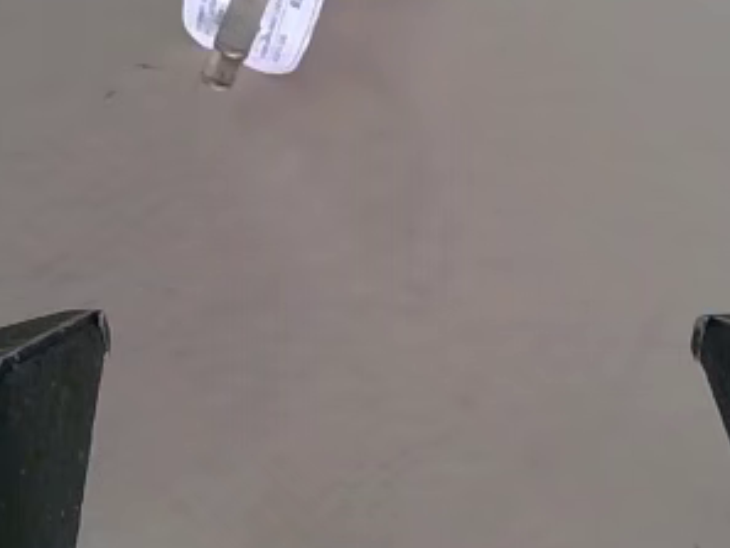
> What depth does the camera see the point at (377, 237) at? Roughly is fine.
It's roughly 186 mm from the lens.
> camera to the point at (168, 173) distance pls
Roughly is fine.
About 178 mm.
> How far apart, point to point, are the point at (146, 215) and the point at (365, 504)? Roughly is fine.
My estimate is 64 mm.
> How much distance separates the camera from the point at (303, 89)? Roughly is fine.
192 mm.
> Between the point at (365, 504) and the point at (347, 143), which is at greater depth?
The point at (347, 143), it's more distant.
